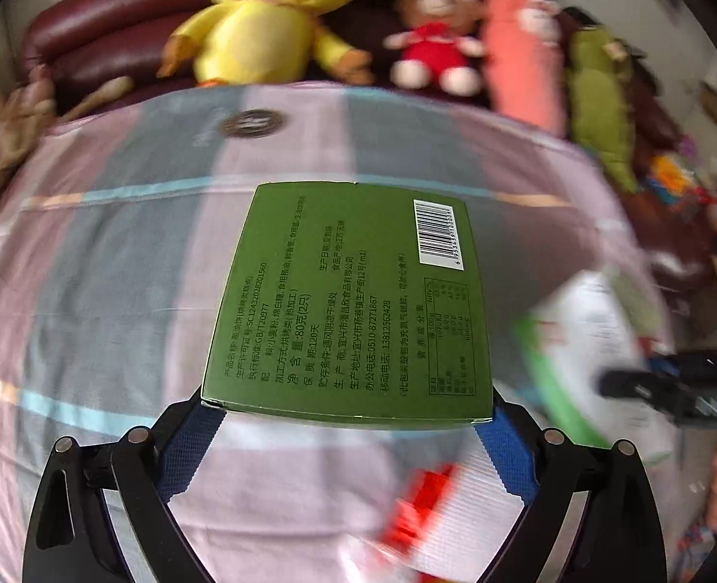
camera-to-point at 269,390 distance	8.6 cm.
camera-to-point at 338,547 distance	12.0 cm.
camera-to-point at 101,180 distance	21.8 cm.
camera-to-point at 240,357 distance	9.0 cm.
